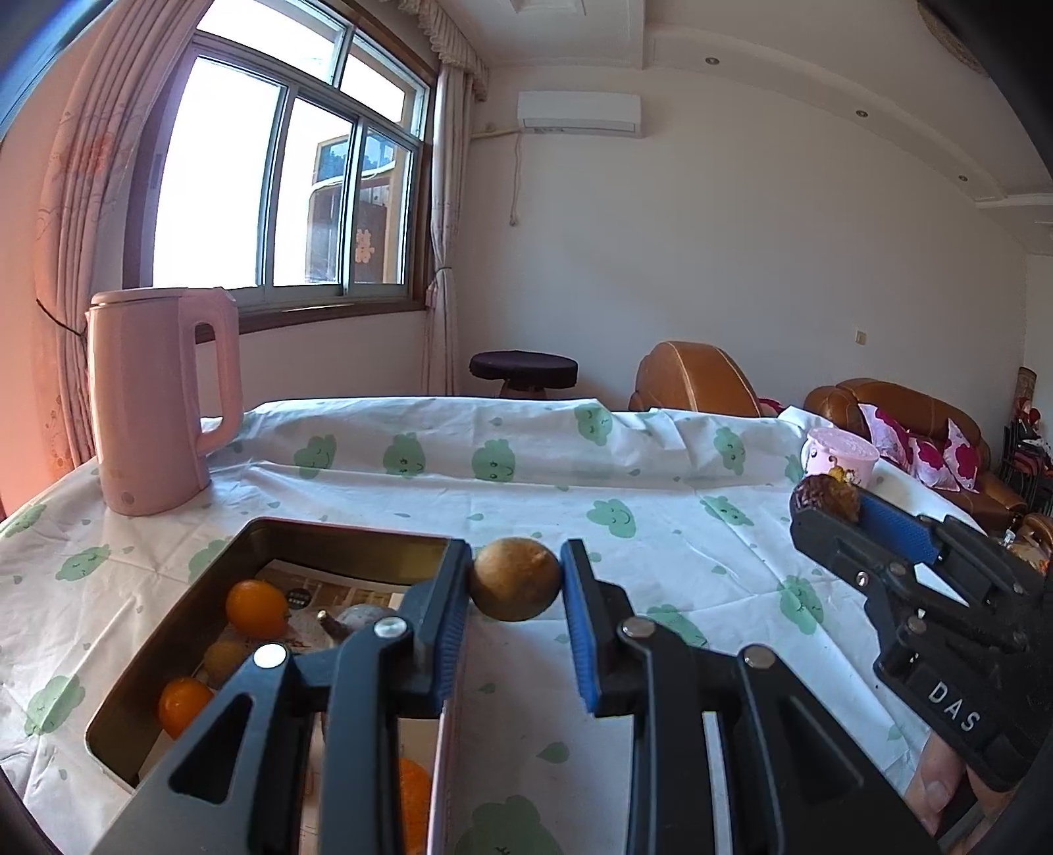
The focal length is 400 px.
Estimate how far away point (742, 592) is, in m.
0.250
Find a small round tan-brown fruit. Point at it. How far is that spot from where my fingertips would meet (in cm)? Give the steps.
Where the fingertips would meet: pixel (514, 554), depth ≈ 13.1 cm
Small round tan-brown fruit: pixel (517, 577), depth ≈ 10.3 cm
Forward = object depth - fingertip depth = 10.3 - 13.1 = -2.8 cm
Right of the fingertips ≈ 0.1 cm
Down from the fingertips ≈ -0.1 cm
Distance = √(forward² + right² + down²) = √((-2.8)² + 0.1² + (-0.1)²) = 2.8 cm
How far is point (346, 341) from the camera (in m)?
1.631
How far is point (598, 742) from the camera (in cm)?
15.0
